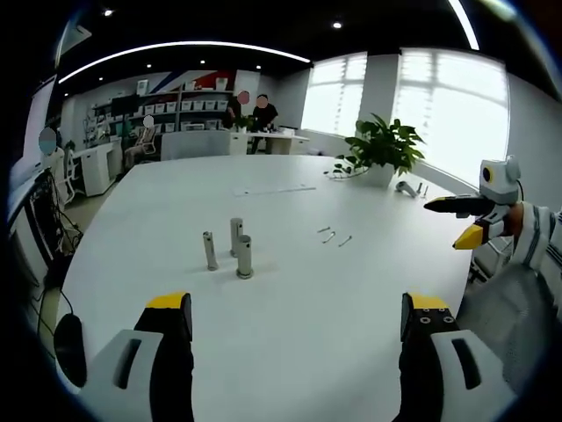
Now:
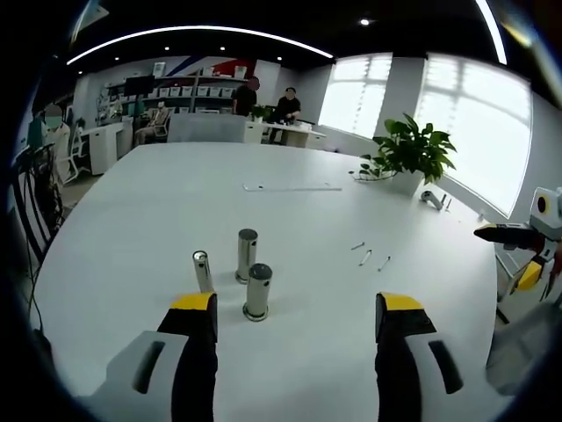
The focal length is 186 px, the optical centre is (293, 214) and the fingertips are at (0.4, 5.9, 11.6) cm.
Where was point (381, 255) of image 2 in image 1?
[344, 235]
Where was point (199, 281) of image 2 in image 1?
[207, 256]
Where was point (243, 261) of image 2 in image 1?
[235, 239]
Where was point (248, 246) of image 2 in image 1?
[237, 228]
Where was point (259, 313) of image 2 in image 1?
[247, 272]
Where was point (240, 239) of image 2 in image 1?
[231, 225]
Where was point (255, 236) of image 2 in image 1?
[241, 221]
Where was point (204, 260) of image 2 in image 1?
[210, 236]
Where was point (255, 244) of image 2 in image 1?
[242, 227]
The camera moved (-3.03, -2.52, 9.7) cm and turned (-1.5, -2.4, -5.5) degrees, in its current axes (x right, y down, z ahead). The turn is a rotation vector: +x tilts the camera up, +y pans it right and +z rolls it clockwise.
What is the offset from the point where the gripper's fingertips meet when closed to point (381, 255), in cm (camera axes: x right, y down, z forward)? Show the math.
Same point in image 1: (344, 235)
Lens distortion: too large to triangulate
Depth ≈ 29.9 cm
Right of the camera ≈ 15.7 cm
Down from the camera ≈ 7.2 cm
Offset = (right, down, depth) - fingertips = (15.7, 7.2, 29.9) - (0.4, 5.9, 11.6) = (15.3, 1.3, 18.3) cm
Is that point where the fingertips would close? no
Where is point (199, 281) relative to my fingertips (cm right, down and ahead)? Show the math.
Same point in image 1: (207, 256)
Lens distortion: too large to triangulate
Depth ≈ 14.8 cm
Right of the camera ≈ -8.6 cm
Down from the camera ≈ 6.2 cm
Offset = (right, down, depth) - fingertips = (-8.6, 6.2, 14.8) - (0.4, 5.9, 11.6) = (-9.0, 0.3, 3.2) cm
Is that point where the fingertips would close? no
